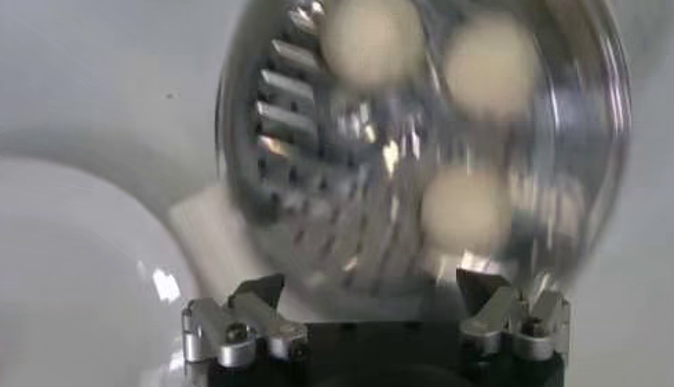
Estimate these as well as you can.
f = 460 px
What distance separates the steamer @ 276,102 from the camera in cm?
33.4
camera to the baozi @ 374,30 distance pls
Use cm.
31.2
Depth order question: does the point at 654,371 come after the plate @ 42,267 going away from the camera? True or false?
True.
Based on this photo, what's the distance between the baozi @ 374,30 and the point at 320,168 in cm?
10.7
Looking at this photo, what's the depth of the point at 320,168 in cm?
34.7
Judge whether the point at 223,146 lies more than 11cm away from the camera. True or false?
True.
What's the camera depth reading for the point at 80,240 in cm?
44.0
